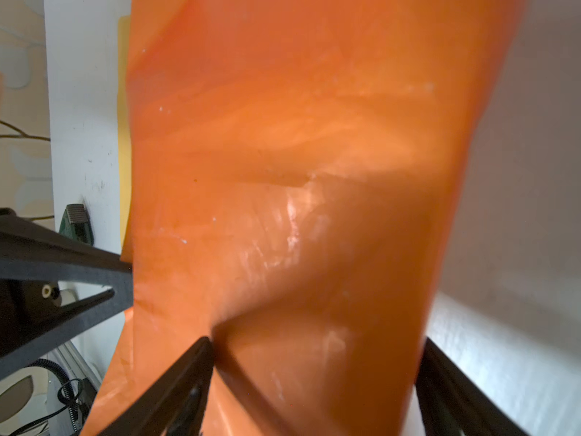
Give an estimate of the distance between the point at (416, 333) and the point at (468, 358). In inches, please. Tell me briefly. It's about 1.5 inches.
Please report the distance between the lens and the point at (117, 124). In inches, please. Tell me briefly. 11.3 inches or so.
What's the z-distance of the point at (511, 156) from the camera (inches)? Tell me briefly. It's 3.5 inches away.
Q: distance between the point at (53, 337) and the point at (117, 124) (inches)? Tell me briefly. It comes to 8.7 inches.
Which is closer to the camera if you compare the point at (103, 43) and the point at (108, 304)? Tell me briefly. The point at (108, 304) is in front.
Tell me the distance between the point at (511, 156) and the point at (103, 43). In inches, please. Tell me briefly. It comes to 15.4 inches.
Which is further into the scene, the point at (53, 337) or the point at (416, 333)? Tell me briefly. the point at (53, 337)
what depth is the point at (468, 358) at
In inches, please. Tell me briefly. About 4.2 inches.
